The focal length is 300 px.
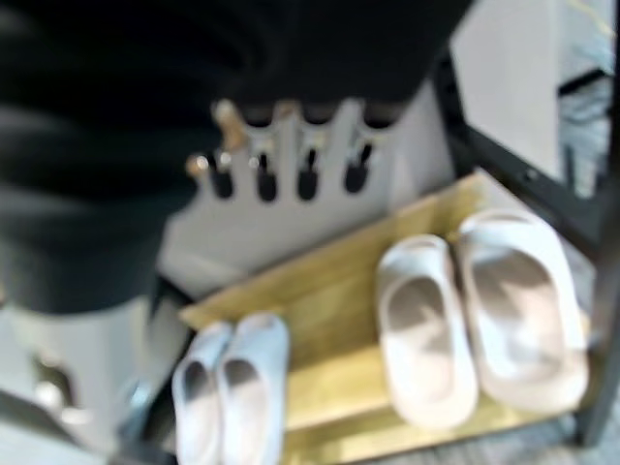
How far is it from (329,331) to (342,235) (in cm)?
16.4

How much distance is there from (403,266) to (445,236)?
12.3cm

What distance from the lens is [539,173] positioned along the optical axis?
0.258m

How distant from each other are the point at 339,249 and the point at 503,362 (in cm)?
27.5

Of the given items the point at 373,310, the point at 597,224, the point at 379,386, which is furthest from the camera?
the point at 373,310

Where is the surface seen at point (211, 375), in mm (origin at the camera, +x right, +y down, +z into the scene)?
(-132, 201, 481)

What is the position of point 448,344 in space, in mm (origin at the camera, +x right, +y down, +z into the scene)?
(162, 103, 326)

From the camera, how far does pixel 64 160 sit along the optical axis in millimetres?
55

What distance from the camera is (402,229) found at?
18.50 inches

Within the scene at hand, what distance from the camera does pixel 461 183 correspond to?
16.64 inches

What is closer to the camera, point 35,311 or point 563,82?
point 35,311

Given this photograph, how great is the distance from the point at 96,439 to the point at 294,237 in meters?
0.427

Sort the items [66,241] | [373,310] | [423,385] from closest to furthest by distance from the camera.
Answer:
[66,241] < [423,385] < [373,310]

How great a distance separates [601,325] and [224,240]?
1.623ft

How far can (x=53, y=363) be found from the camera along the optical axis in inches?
3.84

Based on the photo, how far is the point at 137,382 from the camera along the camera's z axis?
0.401 ft

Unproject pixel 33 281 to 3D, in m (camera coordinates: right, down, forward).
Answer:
(-0.061, 0.008, 0.072)

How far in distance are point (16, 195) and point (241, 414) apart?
1.444 ft

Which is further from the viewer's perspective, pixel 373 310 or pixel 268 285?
pixel 268 285

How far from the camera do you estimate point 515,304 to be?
1.057ft

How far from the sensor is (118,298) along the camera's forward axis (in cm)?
8.5

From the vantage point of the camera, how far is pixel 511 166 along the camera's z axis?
0.280m

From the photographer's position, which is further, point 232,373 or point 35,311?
point 232,373
